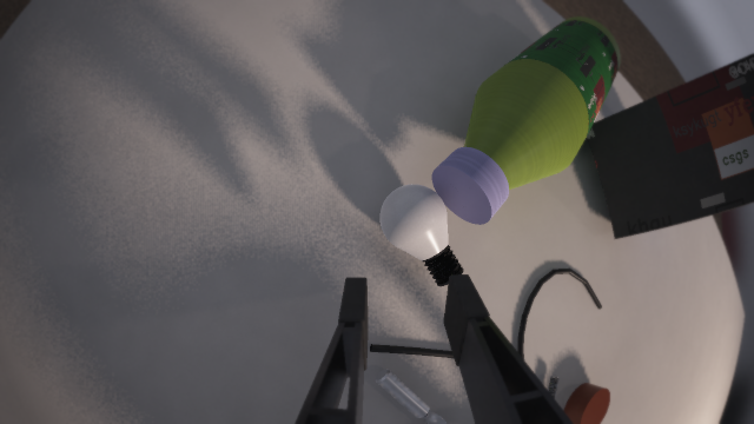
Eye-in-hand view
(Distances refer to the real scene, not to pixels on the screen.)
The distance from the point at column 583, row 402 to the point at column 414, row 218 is 7 inches.
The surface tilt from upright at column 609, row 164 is 18°.
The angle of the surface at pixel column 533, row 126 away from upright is 65°.
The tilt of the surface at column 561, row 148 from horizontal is 45°.
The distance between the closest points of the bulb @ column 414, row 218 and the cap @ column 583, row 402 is 6 inches.
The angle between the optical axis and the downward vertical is 17°.
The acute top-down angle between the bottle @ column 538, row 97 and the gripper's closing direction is 43°.
